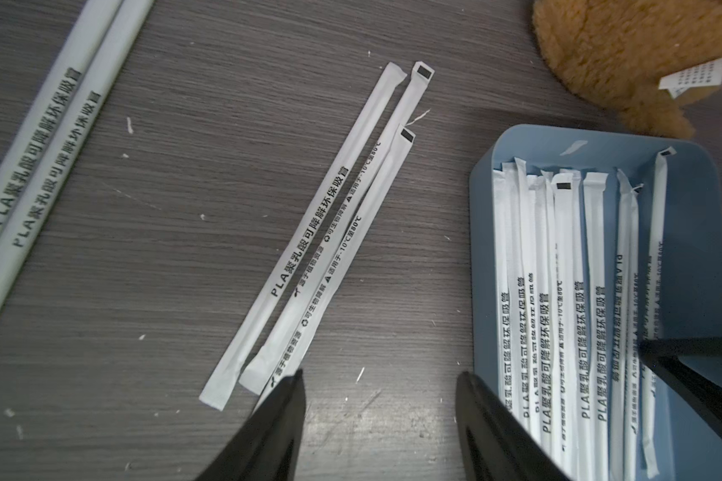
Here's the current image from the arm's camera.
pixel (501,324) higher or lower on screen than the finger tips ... Higher
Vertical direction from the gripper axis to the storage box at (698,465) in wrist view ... Down
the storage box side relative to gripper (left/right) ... Right
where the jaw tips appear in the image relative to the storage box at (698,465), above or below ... Above
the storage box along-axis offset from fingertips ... 2 in
